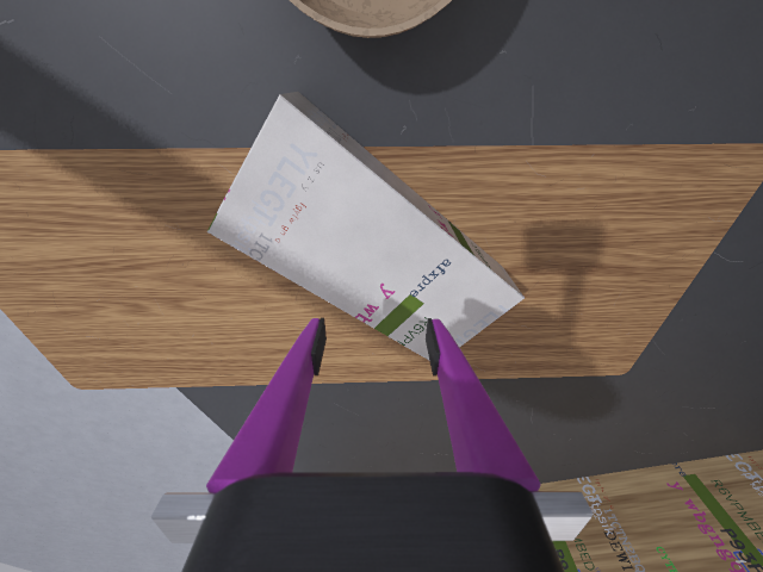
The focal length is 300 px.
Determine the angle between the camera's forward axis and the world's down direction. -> about 35 degrees
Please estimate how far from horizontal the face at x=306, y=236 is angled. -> about 0 degrees
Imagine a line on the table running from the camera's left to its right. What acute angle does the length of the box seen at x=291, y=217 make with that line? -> about 39 degrees
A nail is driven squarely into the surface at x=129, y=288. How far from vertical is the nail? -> about 0 degrees
